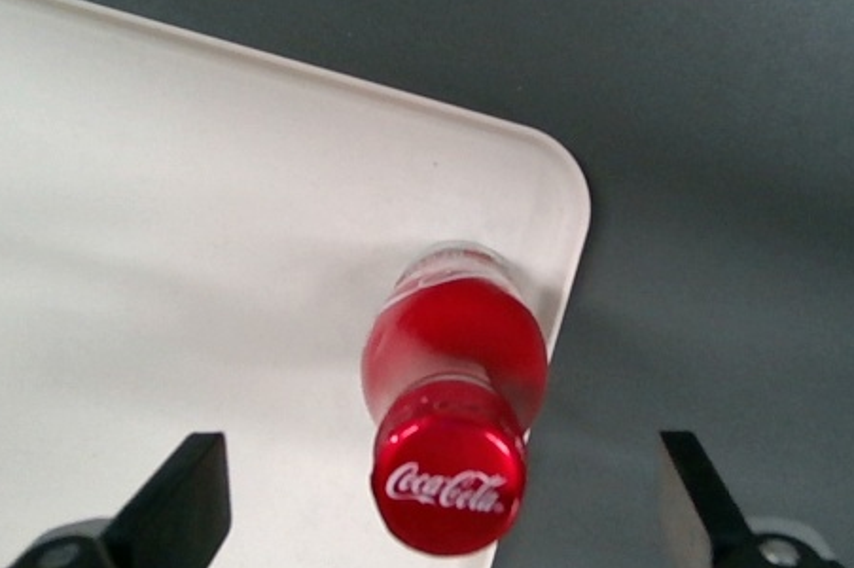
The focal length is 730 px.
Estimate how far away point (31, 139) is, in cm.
29.4
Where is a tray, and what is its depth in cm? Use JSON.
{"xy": [141, 228], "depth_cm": 29.8}
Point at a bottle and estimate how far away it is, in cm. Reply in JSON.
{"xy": [457, 351], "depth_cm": 18.6}
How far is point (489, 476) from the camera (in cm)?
14.0
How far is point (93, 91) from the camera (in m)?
0.295
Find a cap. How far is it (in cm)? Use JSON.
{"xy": [447, 478], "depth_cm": 14.0}
